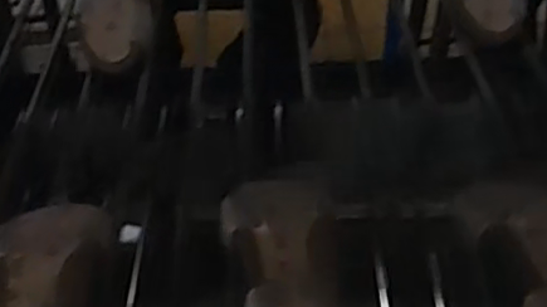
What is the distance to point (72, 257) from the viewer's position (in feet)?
1.95

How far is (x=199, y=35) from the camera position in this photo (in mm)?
1092

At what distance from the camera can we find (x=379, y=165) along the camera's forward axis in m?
0.90

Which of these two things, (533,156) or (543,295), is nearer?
(543,295)

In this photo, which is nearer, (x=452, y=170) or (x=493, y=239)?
(x=493, y=239)

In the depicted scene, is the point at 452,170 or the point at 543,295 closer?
the point at 543,295

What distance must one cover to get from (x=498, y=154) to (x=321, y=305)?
460 mm

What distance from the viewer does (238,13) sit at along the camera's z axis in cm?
108.8

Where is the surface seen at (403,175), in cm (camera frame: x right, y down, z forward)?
(14.9, 2.7, 91.6)

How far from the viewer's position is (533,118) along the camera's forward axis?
3.144ft

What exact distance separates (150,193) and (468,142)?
0.45 meters

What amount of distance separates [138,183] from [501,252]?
621mm

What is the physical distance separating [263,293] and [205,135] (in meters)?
0.55

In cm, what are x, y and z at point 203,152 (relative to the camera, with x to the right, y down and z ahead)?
(-10.2, -0.1, 109.3)

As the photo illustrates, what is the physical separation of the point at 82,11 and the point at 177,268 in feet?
1.22

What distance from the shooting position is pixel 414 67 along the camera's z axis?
3.024ft

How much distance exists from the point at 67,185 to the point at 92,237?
0.42m

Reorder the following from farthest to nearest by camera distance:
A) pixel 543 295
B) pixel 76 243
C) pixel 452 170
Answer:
pixel 452 170 → pixel 76 243 → pixel 543 295

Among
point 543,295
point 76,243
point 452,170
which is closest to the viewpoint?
point 543,295

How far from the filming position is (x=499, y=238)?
1.991 ft

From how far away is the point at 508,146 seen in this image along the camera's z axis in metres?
0.95

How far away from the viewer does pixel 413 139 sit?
0.92 meters

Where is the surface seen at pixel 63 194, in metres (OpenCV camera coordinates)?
(-0.288, 0.055, 1.017)
